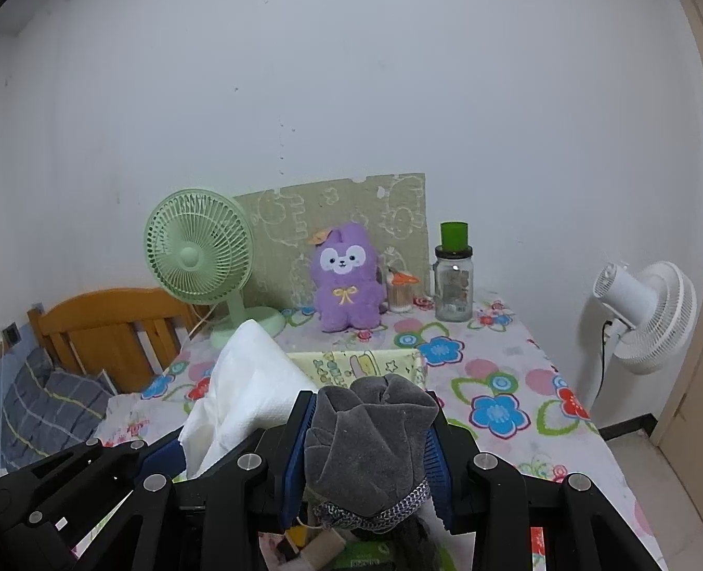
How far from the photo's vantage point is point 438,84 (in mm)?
566

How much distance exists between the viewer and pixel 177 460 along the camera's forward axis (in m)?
0.110

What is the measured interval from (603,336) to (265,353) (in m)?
0.756

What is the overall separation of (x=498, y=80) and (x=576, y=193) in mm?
322

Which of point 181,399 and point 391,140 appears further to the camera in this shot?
point 391,140

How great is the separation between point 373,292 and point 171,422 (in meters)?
0.427

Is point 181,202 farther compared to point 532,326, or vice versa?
point 532,326

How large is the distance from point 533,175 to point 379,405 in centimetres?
71.9

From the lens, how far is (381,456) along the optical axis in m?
0.083

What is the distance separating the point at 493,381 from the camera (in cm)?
41.2

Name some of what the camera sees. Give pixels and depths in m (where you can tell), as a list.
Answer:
- white fan (644, 317)
- green fan (199, 254): 0.490 m
- wooden chair (108, 327): 0.790 m
- yellow fabric box (363, 366): 0.356 m
- grey cloth (368, 441): 0.085 m
- purple plush toy (346, 277): 0.608 m

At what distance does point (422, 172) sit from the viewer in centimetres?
64.0

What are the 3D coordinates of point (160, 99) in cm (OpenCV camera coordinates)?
(-47.2, -47.4, 59.3)

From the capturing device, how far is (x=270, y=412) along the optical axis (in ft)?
0.409

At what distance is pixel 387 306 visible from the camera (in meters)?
0.682

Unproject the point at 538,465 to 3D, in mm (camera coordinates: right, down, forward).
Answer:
(201, 189, 261)

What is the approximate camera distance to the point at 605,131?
542 mm
